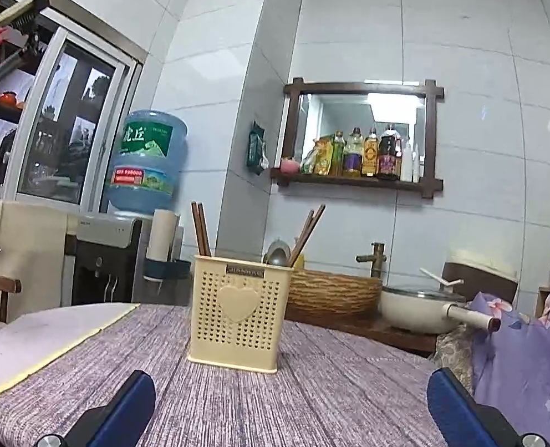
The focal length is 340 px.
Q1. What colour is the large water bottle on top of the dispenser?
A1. Translucent blue

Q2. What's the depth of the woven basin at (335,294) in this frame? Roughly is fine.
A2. 104cm

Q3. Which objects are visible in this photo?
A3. The photo shows a perforated holder with chopsticks, a table, a large water bottle on a dispenser, a framed mirror with a shelf of bottles, a woven basin, a tap and a pan with a lid.

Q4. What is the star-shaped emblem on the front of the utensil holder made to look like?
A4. The emblem on the front of the utensil holder is not a star; it is shaped like a heart.

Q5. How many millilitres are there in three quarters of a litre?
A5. There are 750 millilitres in three quarters of a litre.

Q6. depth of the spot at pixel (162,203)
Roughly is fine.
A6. 123cm

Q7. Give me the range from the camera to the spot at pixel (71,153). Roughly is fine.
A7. 120cm

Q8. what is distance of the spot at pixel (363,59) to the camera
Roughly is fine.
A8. 158cm

